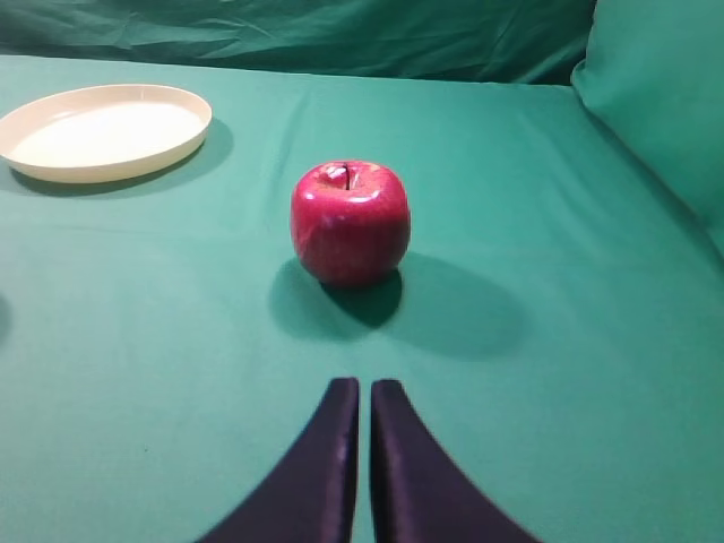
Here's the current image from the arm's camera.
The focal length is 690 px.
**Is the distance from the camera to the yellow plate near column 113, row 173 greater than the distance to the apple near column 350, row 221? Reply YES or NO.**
YES

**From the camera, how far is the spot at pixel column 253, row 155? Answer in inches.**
20.1 in

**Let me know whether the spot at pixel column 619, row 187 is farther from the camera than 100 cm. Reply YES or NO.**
NO

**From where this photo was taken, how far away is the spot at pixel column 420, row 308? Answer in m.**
0.358 m

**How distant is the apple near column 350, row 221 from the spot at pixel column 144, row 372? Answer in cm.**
11.9 cm

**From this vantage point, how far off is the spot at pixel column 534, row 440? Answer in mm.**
285 mm

